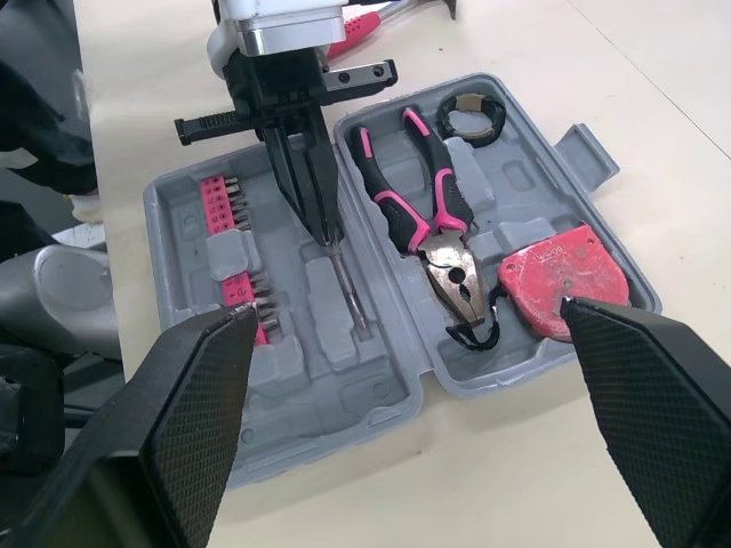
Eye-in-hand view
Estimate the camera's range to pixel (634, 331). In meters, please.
0.073 metres
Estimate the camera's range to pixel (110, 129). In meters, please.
0.335 metres
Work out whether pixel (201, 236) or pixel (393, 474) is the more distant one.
Pixel (201, 236)
